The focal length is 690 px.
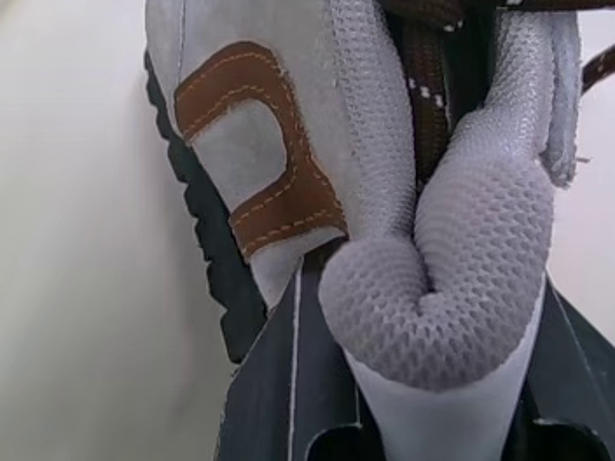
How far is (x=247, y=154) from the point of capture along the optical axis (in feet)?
0.363

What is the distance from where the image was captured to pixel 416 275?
62mm

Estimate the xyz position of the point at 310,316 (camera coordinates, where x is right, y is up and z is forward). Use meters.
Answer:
(0.000, -0.010, 0.077)

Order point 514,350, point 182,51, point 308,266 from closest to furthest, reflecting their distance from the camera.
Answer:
point 514,350
point 308,266
point 182,51

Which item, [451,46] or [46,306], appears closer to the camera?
[451,46]

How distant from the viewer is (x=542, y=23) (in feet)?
0.240

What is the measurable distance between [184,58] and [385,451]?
0.088 metres

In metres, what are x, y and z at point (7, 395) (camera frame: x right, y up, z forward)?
(-0.062, -0.034, 0.142)

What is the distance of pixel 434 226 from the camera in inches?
2.52

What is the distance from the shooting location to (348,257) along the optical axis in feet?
0.207

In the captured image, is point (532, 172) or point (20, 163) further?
point (20, 163)

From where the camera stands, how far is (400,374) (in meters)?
0.058

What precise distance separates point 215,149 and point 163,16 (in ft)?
0.115

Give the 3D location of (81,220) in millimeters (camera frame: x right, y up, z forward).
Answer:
(-55, 2, 169)

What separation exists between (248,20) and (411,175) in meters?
0.049

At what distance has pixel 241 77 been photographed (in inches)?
4.34

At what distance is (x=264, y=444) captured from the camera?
0.199 ft

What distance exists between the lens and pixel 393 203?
69 mm

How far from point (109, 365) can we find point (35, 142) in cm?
7.0

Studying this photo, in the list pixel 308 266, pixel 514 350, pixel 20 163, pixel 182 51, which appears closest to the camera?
pixel 514 350

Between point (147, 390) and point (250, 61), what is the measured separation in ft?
0.242

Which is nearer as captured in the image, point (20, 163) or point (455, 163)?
point (455, 163)

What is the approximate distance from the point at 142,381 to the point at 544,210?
0.106 metres
